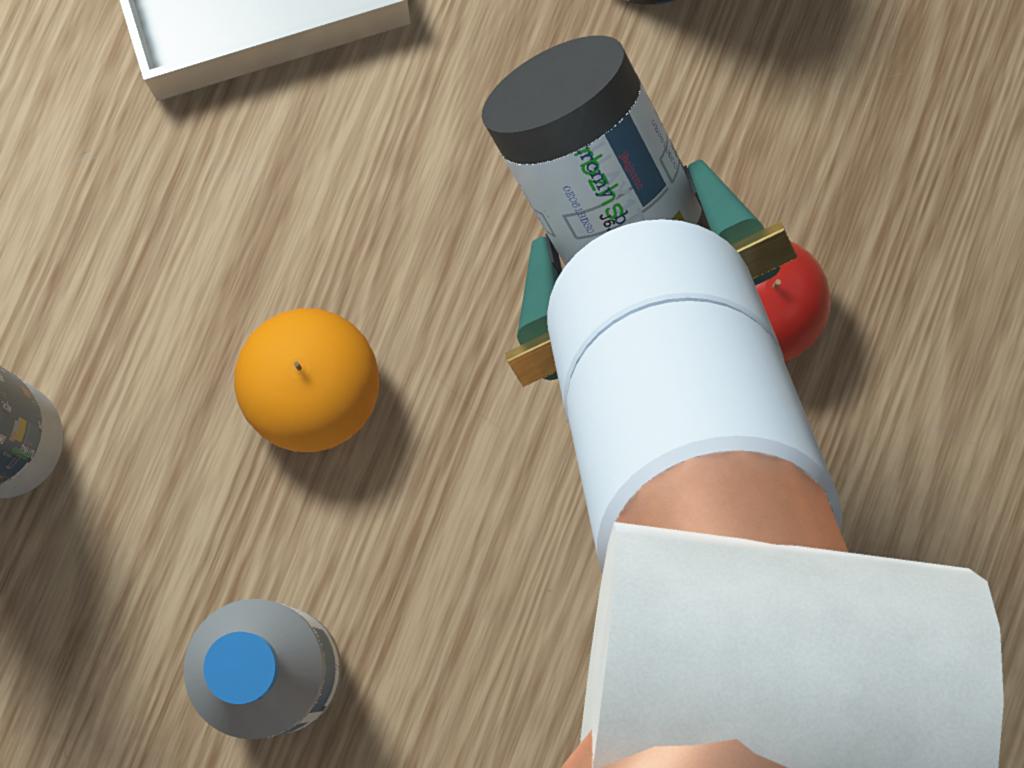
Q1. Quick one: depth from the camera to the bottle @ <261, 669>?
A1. 722mm.

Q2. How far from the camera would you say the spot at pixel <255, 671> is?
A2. 721mm.

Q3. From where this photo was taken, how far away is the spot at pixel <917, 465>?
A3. 869mm.

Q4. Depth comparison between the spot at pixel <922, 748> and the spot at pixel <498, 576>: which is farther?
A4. The spot at pixel <498, 576>.

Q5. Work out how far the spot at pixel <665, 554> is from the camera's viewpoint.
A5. 435mm.

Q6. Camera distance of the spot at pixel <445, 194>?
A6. 892mm.

